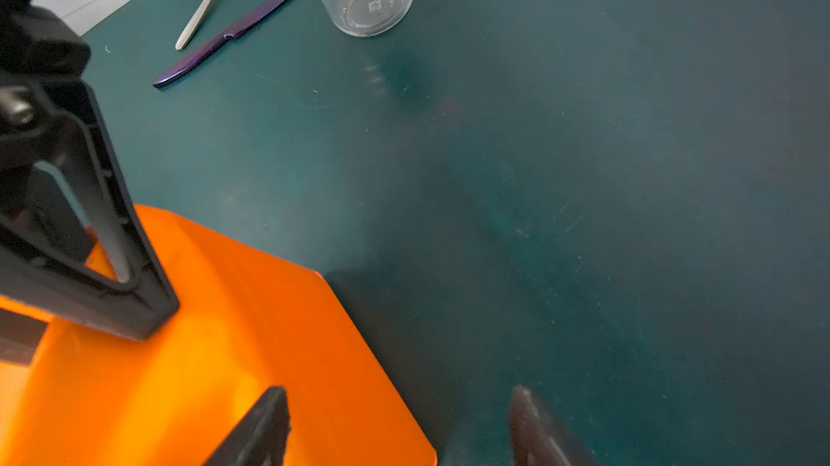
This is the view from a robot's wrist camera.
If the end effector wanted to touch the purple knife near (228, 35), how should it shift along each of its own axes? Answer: 17.6 centimetres left, 7.0 centimetres up and 36.7 centimetres forward.
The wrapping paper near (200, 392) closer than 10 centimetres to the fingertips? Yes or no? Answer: Yes.
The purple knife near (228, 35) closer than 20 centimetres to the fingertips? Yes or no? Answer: No.
